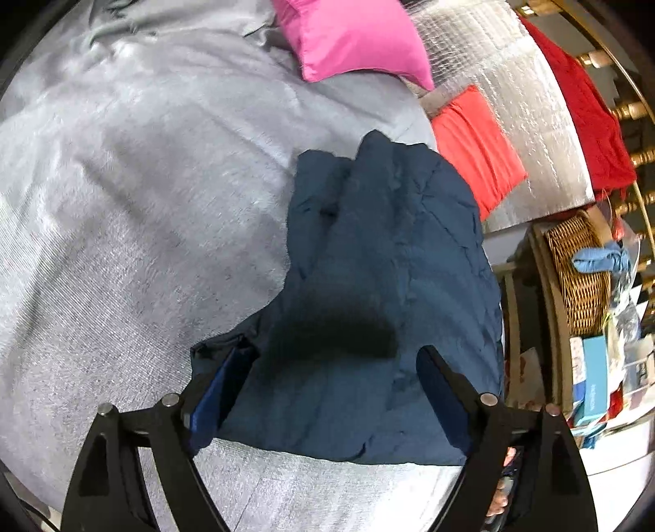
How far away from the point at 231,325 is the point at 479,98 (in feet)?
3.335

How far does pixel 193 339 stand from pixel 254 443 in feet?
0.224

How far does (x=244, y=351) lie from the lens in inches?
3.92

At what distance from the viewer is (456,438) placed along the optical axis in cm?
6.7

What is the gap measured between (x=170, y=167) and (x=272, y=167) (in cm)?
8.8

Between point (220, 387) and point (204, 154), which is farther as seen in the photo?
point (204, 154)

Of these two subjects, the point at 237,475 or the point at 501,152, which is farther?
the point at 501,152

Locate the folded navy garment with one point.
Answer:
[389, 266]

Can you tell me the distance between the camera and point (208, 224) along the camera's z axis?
5.94 inches

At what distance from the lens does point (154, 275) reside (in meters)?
0.121

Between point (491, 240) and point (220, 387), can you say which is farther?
point (491, 240)

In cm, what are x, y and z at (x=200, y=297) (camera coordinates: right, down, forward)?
(-7.4, 1.0, 13.7)

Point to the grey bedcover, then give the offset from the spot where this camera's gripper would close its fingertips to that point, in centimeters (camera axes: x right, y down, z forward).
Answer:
(122, 184), offset (-13.1, -9.7, -1.7)

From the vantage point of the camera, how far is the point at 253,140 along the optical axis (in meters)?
0.192

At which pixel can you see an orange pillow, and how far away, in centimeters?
(475,147), 66.7 centimeters

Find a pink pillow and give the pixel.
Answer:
(351, 37)

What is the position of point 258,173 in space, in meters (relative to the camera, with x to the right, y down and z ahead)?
(-0.055, -0.088, 0.188)

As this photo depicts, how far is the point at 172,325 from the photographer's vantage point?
0.401ft

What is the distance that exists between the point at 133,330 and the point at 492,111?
1.098 m

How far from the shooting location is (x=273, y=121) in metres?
0.215

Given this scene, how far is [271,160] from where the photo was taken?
0.201 m
